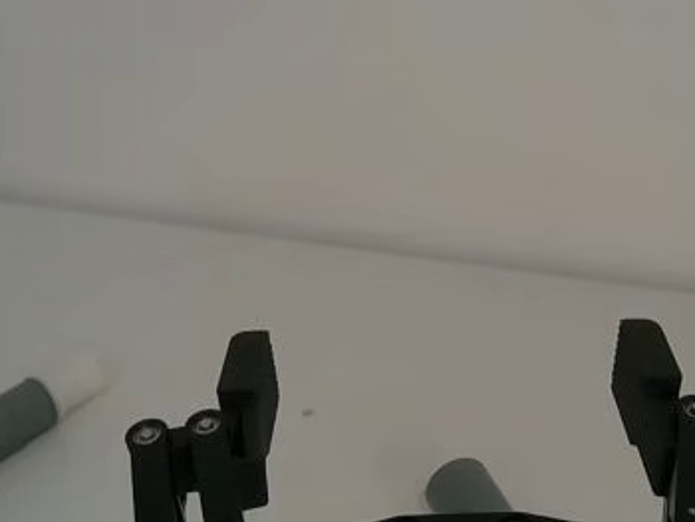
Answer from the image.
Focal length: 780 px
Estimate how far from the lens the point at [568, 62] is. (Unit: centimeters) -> Close to 42 cm.
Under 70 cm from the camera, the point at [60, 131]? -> Yes.
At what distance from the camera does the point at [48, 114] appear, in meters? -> About 0.52 m from the camera.
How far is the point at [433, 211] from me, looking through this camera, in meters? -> Looks like 0.49 m.
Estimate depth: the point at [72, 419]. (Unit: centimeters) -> I'd say 37 cm.
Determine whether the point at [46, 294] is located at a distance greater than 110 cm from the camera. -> No.
